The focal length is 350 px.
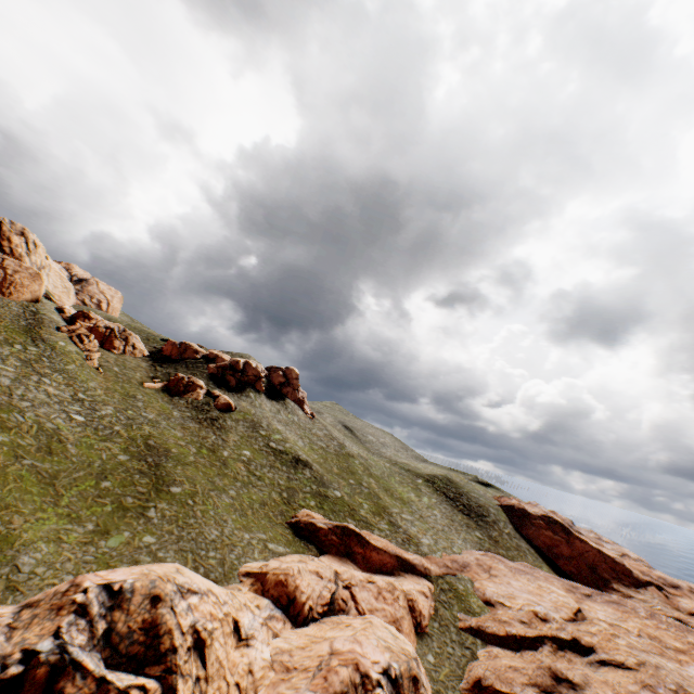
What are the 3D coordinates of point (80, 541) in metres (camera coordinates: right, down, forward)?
(-20.20, 14.77, 26.33)

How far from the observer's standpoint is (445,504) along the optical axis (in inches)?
2549

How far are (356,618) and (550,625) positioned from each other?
2433cm

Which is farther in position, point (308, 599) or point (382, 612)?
point (382, 612)

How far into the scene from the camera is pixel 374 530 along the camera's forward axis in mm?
46469

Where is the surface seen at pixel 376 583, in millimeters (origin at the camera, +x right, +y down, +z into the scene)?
(2887, 22938, 33594)

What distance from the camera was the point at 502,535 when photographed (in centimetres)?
6188

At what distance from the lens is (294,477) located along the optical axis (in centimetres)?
5019

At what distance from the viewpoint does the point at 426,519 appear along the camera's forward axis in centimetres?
5650

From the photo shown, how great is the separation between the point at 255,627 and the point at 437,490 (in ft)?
170

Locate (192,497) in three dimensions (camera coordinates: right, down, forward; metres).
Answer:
(-16.03, 15.58, 36.00)

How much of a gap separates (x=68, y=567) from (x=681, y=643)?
2625 inches

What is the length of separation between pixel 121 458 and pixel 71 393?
12914 millimetres

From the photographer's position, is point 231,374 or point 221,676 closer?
point 221,676

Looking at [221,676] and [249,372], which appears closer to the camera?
[221,676]

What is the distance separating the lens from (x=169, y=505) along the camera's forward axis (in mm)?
33625

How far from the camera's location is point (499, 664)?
30.5m

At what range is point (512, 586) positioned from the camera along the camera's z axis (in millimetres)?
45094

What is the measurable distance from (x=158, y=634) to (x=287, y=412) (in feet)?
174

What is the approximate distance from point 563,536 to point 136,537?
7153cm

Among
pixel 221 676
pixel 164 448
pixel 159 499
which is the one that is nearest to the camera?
pixel 221 676

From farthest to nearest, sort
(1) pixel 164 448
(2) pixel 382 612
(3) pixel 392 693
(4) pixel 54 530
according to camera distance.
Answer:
1. (1) pixel 164 448
2. (2) pixel 382 612
3. (4) pixel 54 530
4. (3) pixel 392 693

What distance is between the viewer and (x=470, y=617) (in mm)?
36812
